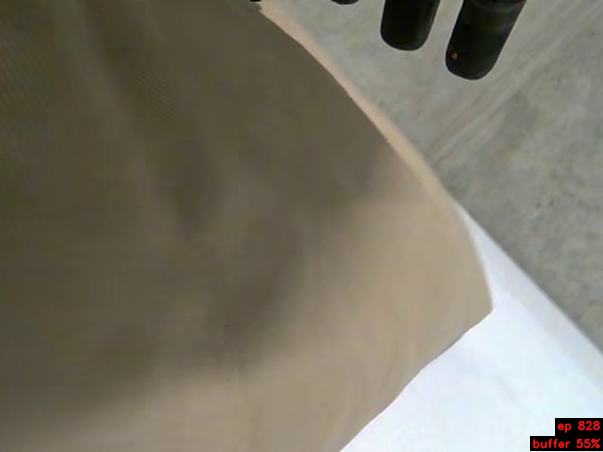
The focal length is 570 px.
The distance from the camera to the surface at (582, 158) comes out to 57.9 centimeters.
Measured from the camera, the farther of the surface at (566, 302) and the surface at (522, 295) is the surface at (566, 302).
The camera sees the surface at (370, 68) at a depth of 67.8 centimeters.
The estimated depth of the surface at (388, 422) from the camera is 17.5 centimeters.
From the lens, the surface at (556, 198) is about 59.0 centimeters away.
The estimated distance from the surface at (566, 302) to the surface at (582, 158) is 14.0 centimeters.
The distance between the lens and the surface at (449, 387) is 22.6 centimeters.
